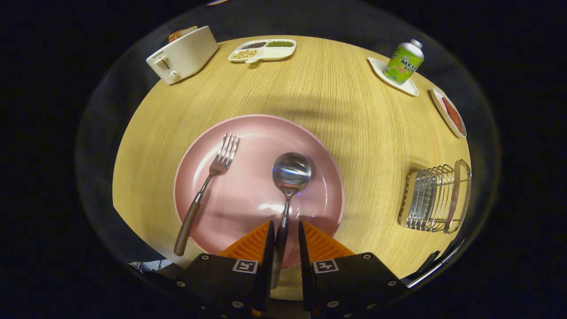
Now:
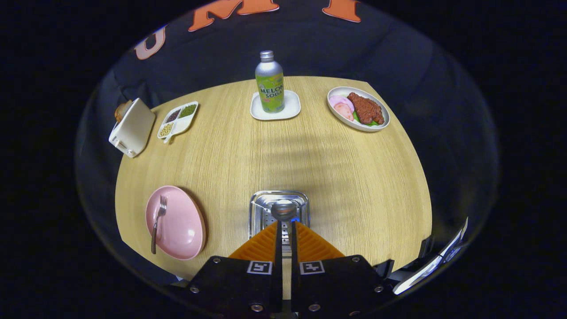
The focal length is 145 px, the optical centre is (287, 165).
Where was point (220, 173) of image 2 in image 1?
[356, 123]
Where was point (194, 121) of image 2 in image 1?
[294, 54]
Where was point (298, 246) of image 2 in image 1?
on the gripper
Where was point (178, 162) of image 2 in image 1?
[270, 90]
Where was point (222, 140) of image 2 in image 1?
[349, 85]
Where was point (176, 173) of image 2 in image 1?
[267, 104]
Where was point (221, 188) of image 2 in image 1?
[359, 143]
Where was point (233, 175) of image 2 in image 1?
[374, 130]
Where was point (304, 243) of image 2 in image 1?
on the gripper
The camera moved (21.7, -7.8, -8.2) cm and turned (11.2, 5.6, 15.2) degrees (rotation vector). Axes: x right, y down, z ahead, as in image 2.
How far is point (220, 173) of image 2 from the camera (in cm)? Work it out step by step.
Same point in image 1: (356, 123)
Lens distortion: too large to triangulate
Depth by eye ≈ 30.1 cm
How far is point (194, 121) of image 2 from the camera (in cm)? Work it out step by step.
Same point in image 1: (294, 54)
Lens distortion: too large to triangulate
Depth by eye ≈ 38.4 cm
